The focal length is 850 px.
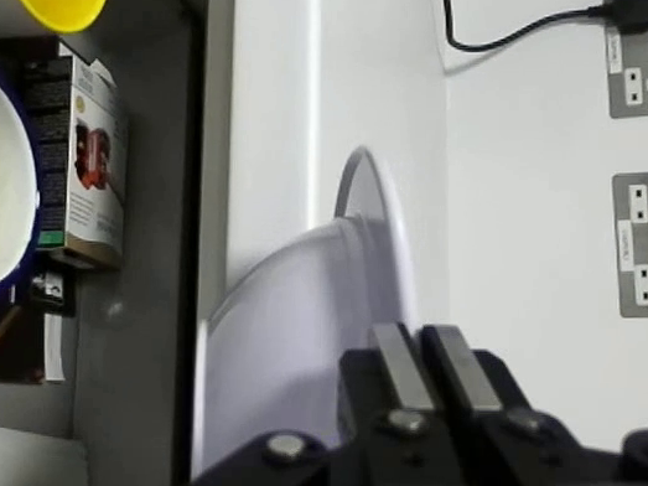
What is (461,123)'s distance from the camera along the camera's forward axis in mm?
927

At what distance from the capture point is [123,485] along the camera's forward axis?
49.4 centimetres

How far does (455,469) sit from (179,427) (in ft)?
1.320

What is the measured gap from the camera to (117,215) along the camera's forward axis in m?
0.513

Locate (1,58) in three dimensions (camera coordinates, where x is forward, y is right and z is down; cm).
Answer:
(45.8, -17.8, -10.1)

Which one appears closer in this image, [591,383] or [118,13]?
[118,13]

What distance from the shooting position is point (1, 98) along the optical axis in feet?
1.046

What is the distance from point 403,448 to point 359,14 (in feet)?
1.126

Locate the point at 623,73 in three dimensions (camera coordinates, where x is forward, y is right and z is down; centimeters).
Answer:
(90.5, 30.3, -17.1)

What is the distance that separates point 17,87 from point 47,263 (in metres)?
0.102

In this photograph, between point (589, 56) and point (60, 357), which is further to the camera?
point (589, 56)

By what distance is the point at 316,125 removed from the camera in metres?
0.336

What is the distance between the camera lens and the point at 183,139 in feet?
1.770

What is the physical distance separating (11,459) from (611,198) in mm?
658

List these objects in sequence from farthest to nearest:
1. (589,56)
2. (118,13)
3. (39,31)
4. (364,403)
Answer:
(589,56) → (118,13) → (39,31) → (364,403)

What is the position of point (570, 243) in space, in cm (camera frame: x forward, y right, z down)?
(87.6, 24.4, 0.2)

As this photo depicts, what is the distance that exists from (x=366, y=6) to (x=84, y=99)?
0.164m

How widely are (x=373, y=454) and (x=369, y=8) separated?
0.383 m

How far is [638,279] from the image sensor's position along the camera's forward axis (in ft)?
2.809

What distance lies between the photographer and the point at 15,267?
1.038 feet

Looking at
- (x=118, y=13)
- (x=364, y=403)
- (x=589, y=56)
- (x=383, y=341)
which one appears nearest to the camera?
(x=364, y=403)

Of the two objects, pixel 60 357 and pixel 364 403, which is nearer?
pixel 364 403

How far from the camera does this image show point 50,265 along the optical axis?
0.486 meters
